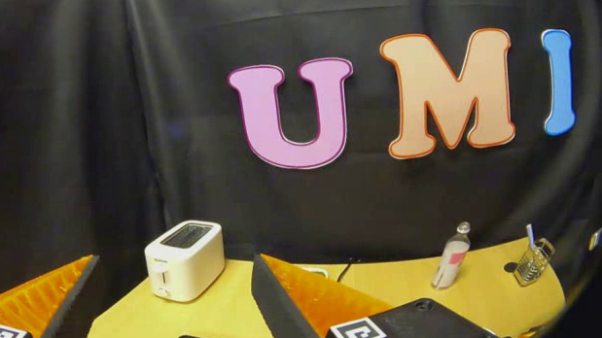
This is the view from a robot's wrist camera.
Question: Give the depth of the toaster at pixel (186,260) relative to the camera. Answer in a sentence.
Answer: The estimated depth of the toaster at pixel (186,260) from the camera is 23.5 inches.

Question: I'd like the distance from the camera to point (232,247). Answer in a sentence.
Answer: Relative to the camera, point (232,247) sits at a depth of 33.9 inches.

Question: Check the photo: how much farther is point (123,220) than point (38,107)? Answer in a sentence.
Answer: The additional distance from the camera to point (123,220), beyond point (38,107), is 11.3 inches.

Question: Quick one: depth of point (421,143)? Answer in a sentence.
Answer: In this image, the depth of point (421,143) is roughly 27.7 inches.

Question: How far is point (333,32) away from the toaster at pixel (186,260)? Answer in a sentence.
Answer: From point (333,32) to the toaster at pixel (186,260) it is 26.1 inches.

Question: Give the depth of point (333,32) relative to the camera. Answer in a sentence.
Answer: Measured from the camera, point (333,32) is 26.5 inches away.

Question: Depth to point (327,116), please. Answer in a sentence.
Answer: Point (327,116) appears at a camera distance of 28.7 inches.

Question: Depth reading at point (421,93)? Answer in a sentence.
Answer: The camera sees point (421,93) at a depth of 26.4 inches.

